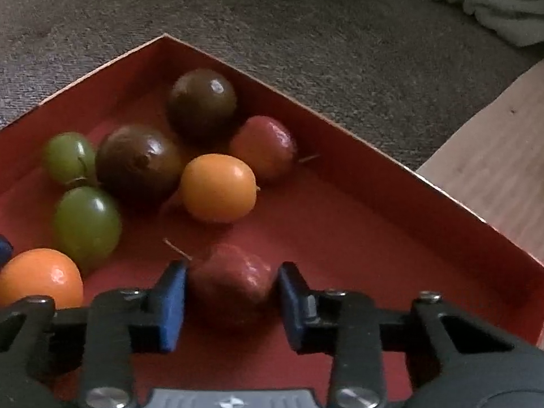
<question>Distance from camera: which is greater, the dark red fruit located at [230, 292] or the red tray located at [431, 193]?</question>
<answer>the red tray</answer>
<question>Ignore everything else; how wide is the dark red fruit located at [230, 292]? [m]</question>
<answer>about 0.026 meters</answer>
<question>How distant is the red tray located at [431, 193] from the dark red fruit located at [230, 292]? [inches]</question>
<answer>about 3.6 inches</answer>
